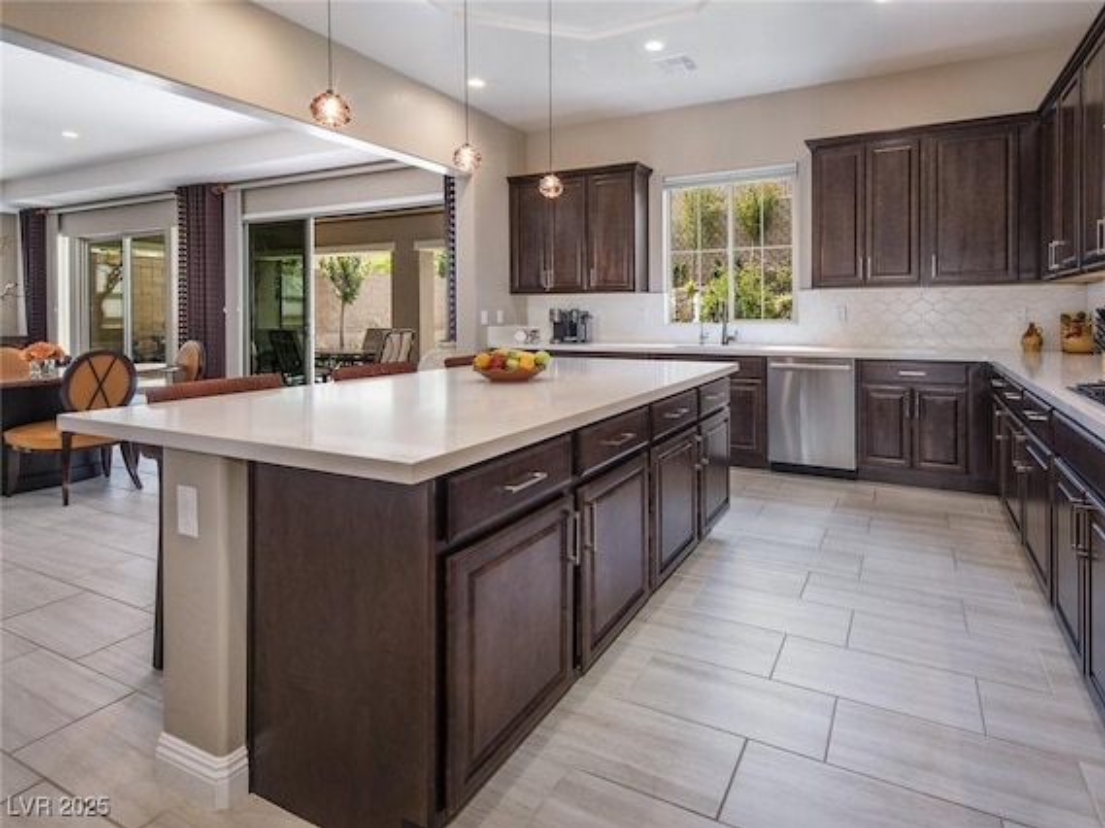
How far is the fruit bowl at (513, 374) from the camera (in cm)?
268.0
